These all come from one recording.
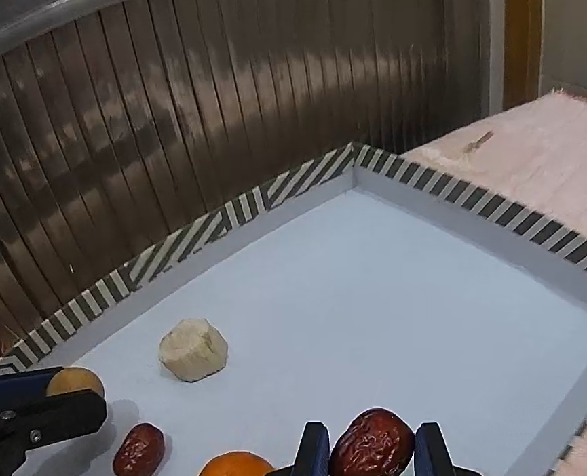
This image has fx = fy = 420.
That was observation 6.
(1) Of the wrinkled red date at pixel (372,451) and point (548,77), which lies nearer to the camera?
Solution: The wrinkled red date at pixel (372,451) is nearer the lens.
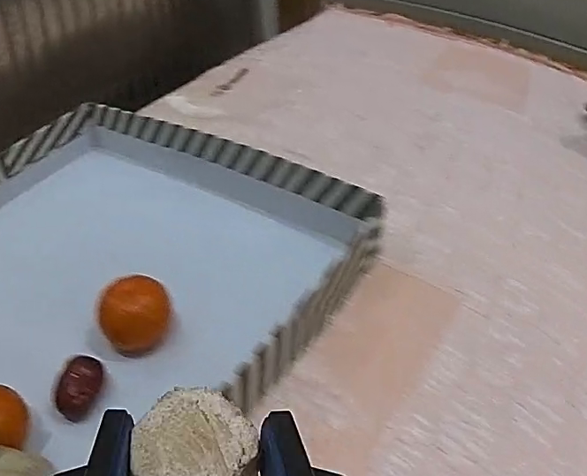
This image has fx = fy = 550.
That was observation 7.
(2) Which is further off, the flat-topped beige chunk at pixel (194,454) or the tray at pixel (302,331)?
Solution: It's the tray.
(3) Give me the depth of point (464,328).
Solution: Maybe 26 centimetres.
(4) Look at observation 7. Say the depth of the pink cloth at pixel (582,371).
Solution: The depth is 24 centimetres.
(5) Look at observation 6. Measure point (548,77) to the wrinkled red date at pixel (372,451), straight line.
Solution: Close to 78 centimetres.
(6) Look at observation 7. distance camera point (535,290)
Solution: 28 centimetres.
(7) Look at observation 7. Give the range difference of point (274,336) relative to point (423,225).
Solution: Just about -11 centimetres.
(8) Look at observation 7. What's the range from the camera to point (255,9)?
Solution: It's about 76 centimetres away.
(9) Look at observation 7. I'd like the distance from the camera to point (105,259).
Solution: Point (105,259) sits about 29 centimetres away.
